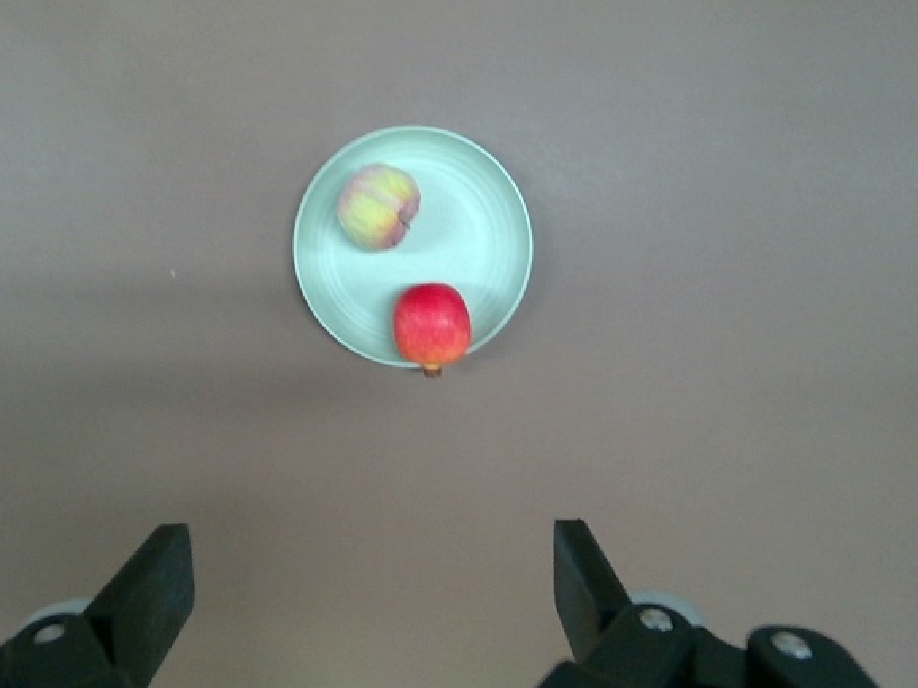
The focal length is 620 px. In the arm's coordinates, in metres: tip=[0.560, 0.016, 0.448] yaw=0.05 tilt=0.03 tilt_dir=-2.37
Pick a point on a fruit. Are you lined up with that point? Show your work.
Fruit: at (429, 315)
Spot straight below the gripper: (406, 317)
Offset right in the picture: about 0.020 m
Offset up in the picture: about 0.002 m
Picture right, in the arm's axes = (cos(yaw), sin(yaw)) = (cos(0.05), sin(0.05)) = (0.999, 0.050)
Picture up, in the arm's axes = (-sin(yaw), cos(yaw)) = (-0.050, 0.999)
Move = offset right * picture right + offset up * picture up = 0.020 * (0.999, 0.050) + 0.002 * (-0.050, 0.999) = (0.020, 0.003) m
New position = tip + move = (0.560, 0.016) + (0.020, 0.003) = (0.580, 0.019) m
Distance to move = sqrt(0.020^2 + 0.003^2) = 0.02022 m
Lined up (within 0.02 m)? 0.02022 >= 0.02, so no
